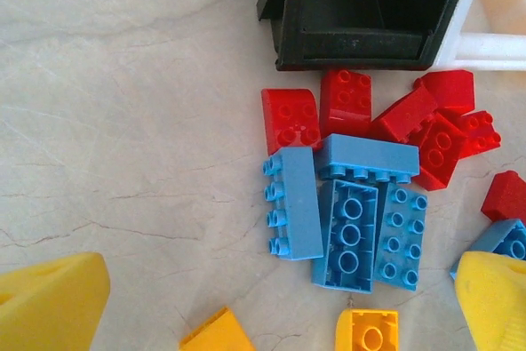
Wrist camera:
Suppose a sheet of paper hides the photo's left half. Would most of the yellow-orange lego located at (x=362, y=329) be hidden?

no

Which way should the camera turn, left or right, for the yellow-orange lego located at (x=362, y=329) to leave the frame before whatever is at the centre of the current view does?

left

